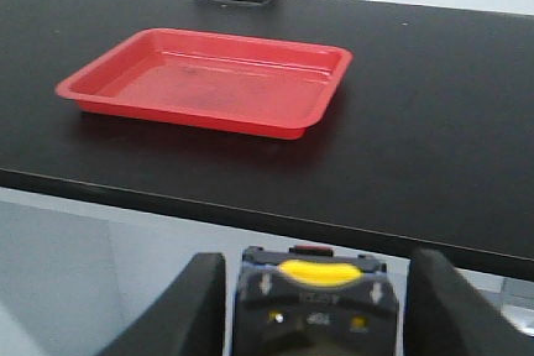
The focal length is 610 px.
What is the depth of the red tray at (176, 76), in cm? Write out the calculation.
Real span ≈ 33.0 cm
Opposite edges: (86, 66), (331, 95)
Apparent span = √((331 − 86)² + (95 − 66)²) = 247 px
Distance = focal length × real span / apparent span = 610 × 33.0 / 247 = 81.5 cm
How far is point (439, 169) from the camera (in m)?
0.67
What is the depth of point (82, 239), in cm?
112.7
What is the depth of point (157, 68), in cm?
88.7
